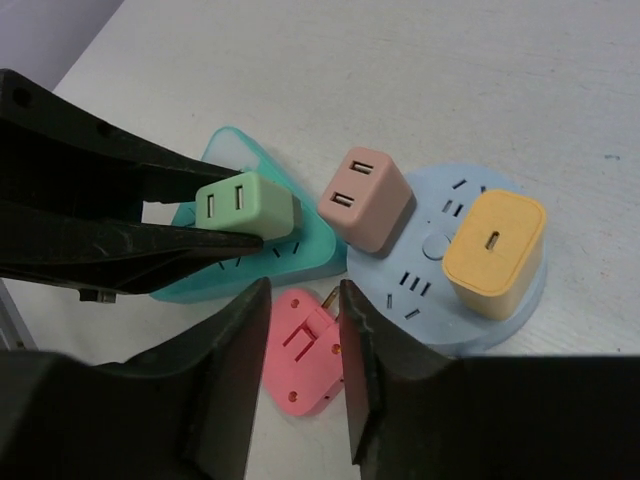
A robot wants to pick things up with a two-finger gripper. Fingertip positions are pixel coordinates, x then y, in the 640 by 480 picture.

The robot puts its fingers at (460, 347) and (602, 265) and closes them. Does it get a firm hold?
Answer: No

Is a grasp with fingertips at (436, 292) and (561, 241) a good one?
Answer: Yes

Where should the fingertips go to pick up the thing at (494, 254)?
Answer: [[443, 244], [556, 292]]

